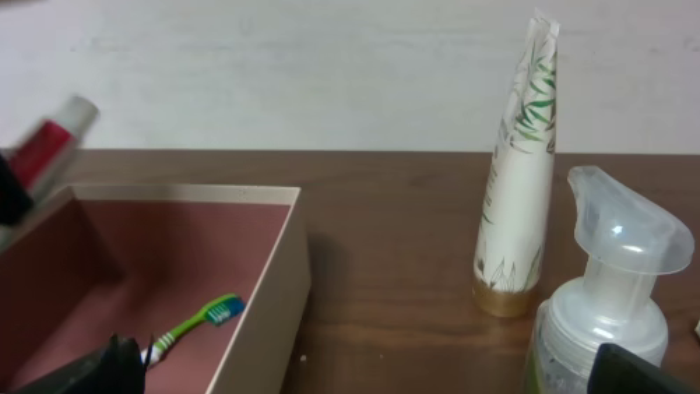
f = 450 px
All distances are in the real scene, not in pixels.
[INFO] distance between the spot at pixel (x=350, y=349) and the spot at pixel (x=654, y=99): 487 mm
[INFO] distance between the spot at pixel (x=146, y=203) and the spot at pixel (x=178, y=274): 72 mm
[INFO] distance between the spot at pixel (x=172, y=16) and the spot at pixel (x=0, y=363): 423 mm
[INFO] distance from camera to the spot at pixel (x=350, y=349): 316 mm
